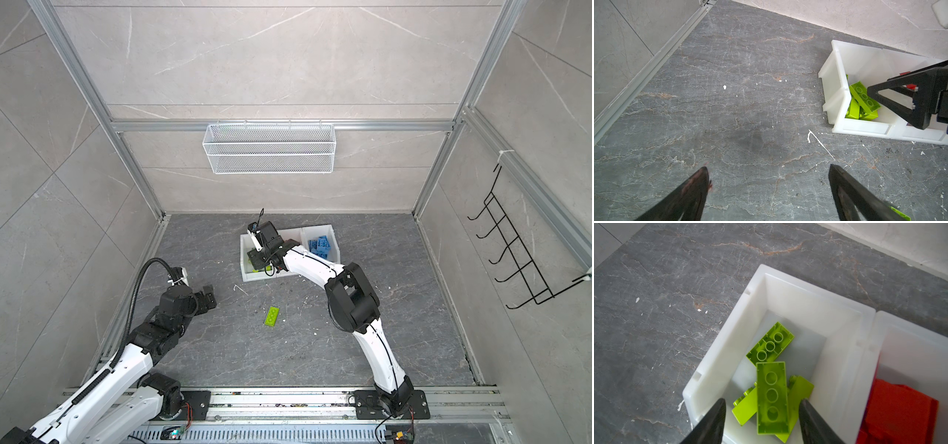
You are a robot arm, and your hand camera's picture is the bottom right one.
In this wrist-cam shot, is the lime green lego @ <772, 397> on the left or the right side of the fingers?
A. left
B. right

B

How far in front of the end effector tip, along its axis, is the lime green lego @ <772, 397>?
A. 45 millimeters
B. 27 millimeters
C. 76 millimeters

B

